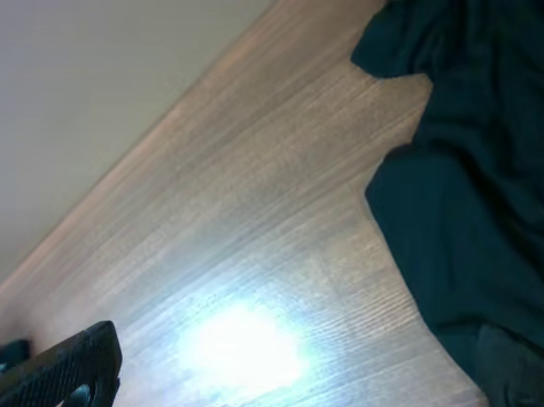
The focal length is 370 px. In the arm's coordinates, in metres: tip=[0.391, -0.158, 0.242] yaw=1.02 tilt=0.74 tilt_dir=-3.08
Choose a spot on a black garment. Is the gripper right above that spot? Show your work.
Black garment: at (522, 200)
Where the gripper would land: (439, 290)
Gap right in the picture ≈ 0.062 m
Gap up in the picture ≈ 0.067 m
Picture right, in the arm's axes = (cos(yaw), sin(yaw)) = (cos(1.02), sin(1.02)) = (0.523, 0.852)
Picture up, in the arm's axes = (-sin(yaw), cos(yaw)) = (-0.852, 0.523)
Move = gap right · picture right + gap up · picture up = 0.062 · (0.523, 0.852) + 0.067 · (-0.852, 0.523) = (-0.025, 0.088) m
Target = tip + move = (0.391, -0.158) + (-0.025, 0.088) = (0.366, -0.070) m
Distance to move = √((-0.025)² + 0.088²) = 0.091 m
Lined up (within 0.02 m)? 0.091 ≥ 0.02, so no
